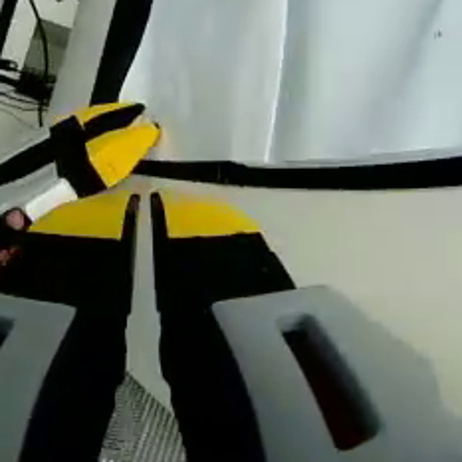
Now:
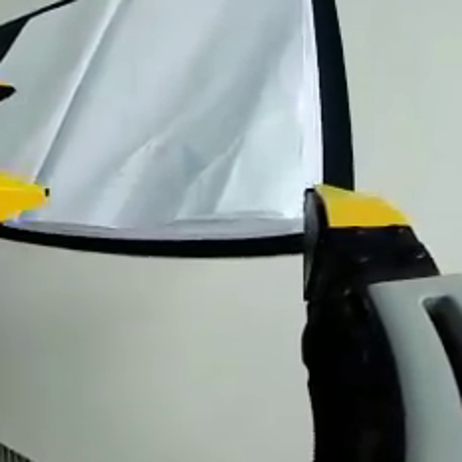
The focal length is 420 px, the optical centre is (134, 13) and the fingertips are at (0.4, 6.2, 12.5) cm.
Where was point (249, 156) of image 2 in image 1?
out of view
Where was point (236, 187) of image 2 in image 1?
out of view
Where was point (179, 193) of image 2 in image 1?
out of view
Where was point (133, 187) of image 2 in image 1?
out of view
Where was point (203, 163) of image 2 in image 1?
out of view
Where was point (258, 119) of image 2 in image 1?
out of view
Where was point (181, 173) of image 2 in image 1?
out of view
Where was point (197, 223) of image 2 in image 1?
out of view
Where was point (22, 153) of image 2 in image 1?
[245, 63]
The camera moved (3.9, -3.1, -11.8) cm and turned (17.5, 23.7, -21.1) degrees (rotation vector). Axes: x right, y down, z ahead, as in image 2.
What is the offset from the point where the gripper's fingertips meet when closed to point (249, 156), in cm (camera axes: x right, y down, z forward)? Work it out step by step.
In image 1: out of view, so can't triangulate
Estimated depth ≈ 18.4 cm
Right of the camera ≈ 5.4 cm
Down from the camera ≈ 6.7 cm
Offset = (right, down, depth) − fingertips = (5.4, 6.7, 18.4) − (0.4, 6.2, 12.5) = (5.0, 0.5, 5.9) cm
Would the fingertips close on that exact spot? no
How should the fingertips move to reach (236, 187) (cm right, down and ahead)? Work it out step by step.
In image 1: out of view, so can't triangulate
Estimated depth ≈ 17.5 cm
Right of the camera ≈ 4.7 cm
Down from the camera ≈ 7.9 cm
Offset = (right, down, depth) − fingertips = (4.7, 7.9, 17.5) − (0.4, 6.2, 12.5) = (4.3, 1.7, 5.0) cm
Would the fingertips close on that exact spot? no
